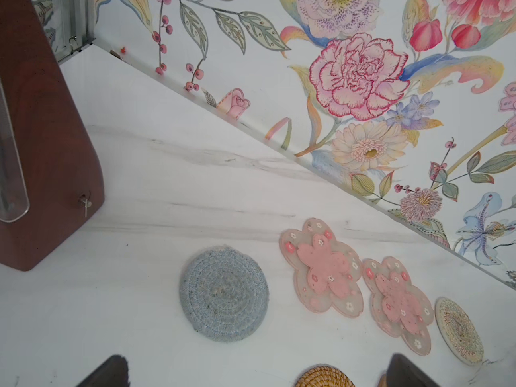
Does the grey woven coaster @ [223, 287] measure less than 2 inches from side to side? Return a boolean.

False

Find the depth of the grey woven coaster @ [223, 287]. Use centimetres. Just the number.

31.4

